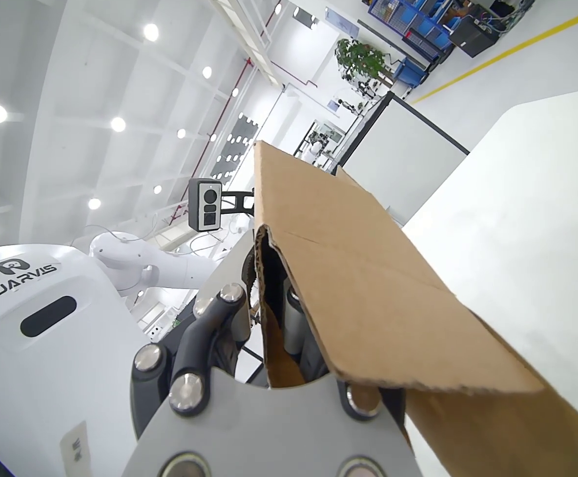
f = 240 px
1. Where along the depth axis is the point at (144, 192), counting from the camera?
5388 mm
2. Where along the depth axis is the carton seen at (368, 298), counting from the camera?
92 mm
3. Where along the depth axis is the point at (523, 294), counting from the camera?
280 mm
